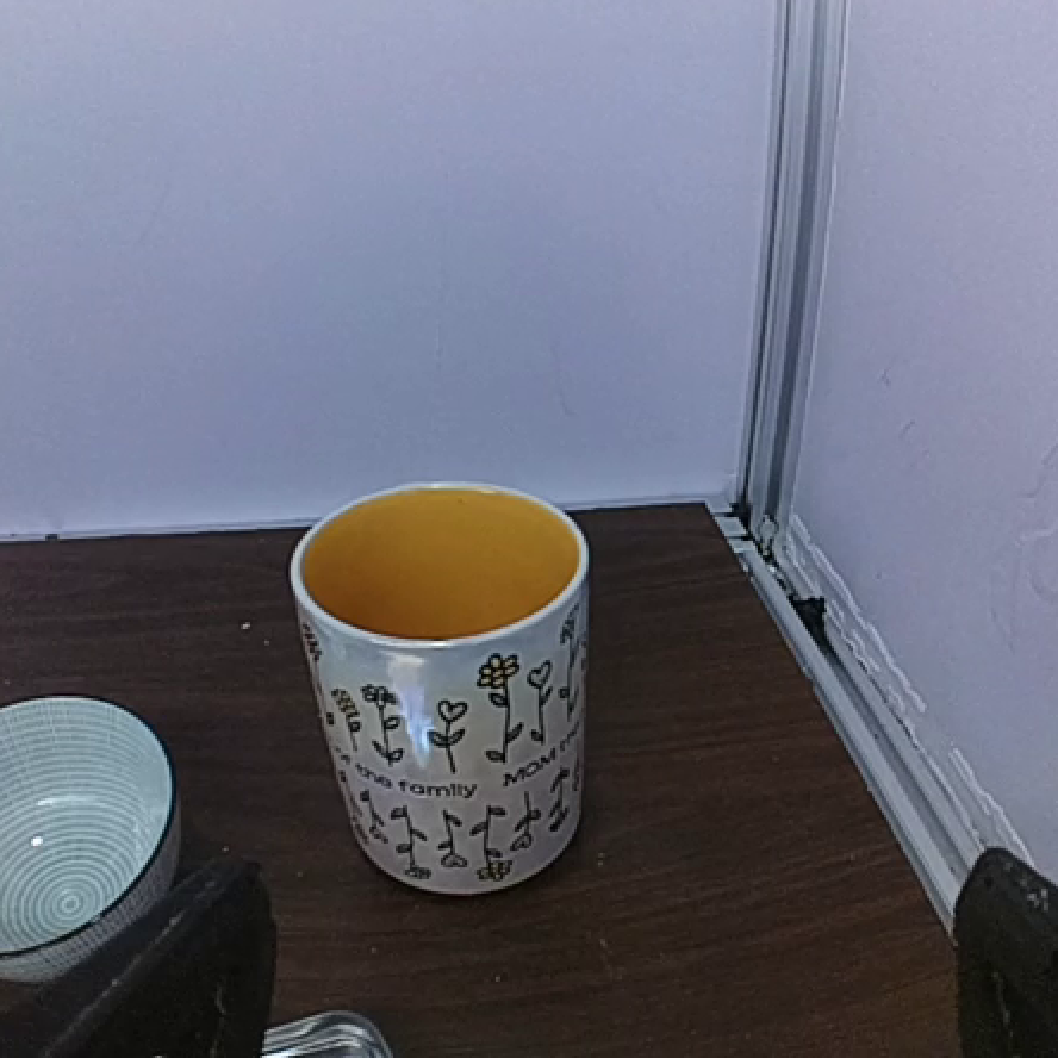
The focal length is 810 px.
<question>Please work out how wide the flowered mug is. Tell me briefly.</question>
<answer>Approximately 0.078 m.</answer>
<question>I want to know how far the flowered mug is from the camera. Tell me briefly.</question>
<answer>Maybe 0.274 m.</answer>
